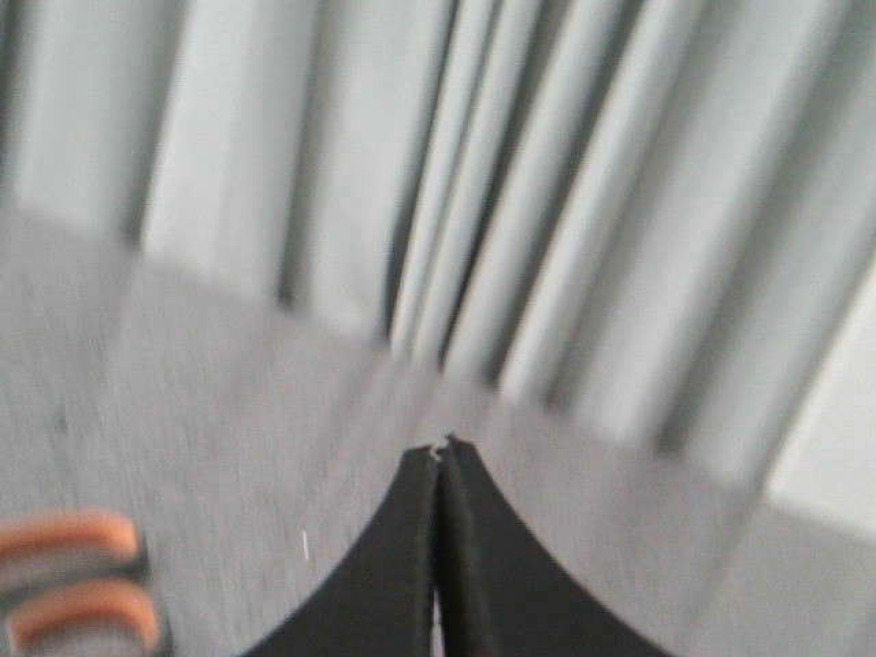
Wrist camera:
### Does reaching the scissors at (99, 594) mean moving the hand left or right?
Should be left.

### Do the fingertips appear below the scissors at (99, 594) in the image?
No.

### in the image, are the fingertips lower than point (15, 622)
No.

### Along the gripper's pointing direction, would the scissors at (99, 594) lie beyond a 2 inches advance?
Yes.

